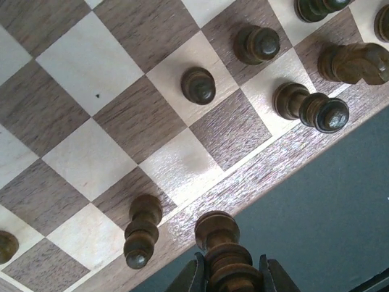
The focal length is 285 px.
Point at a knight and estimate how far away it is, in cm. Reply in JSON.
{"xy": [356, 63], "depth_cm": 11.0}
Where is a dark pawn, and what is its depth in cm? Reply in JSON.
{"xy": [141, 232], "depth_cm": 12.0}
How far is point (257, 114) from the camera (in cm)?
13.9
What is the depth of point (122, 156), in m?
0.135
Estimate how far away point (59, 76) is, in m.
0.117
